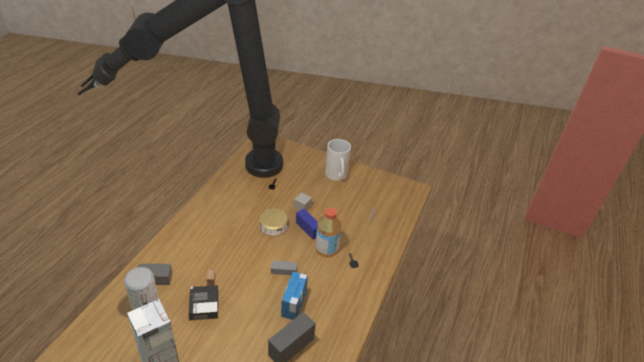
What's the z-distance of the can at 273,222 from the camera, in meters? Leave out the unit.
1.50
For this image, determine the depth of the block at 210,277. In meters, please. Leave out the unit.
1.35
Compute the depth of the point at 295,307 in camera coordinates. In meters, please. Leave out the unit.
1.26
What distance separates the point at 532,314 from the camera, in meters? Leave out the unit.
2.46
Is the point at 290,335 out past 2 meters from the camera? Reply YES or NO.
NO
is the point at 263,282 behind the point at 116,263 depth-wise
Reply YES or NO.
NO
